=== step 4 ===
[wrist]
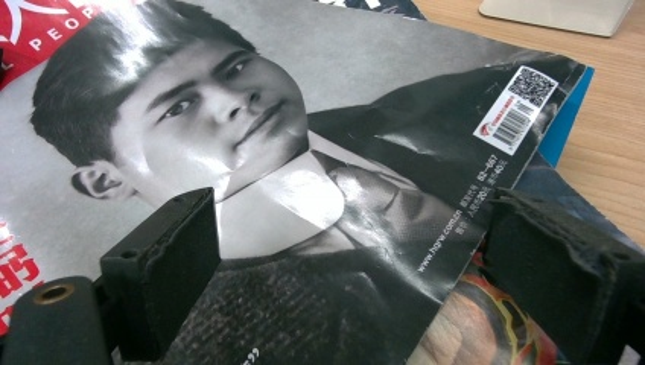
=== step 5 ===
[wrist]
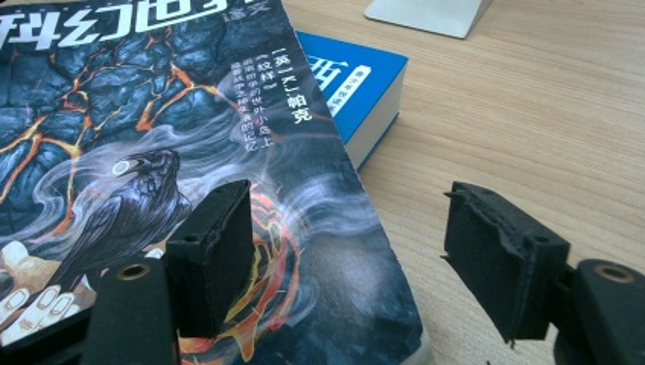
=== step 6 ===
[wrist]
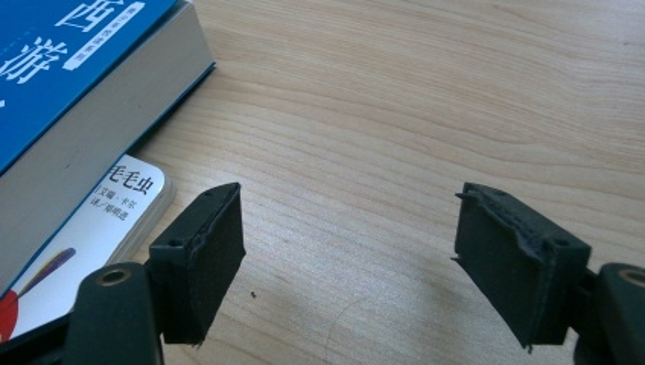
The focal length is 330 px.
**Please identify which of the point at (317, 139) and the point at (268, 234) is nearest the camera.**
The point at (268, 234)

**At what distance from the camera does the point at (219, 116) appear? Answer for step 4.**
5 in

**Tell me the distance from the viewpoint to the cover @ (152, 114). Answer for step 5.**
6 in

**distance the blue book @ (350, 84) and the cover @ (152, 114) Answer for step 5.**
4 in

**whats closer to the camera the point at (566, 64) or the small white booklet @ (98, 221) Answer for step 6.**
The small white booklet @ (98, 221)

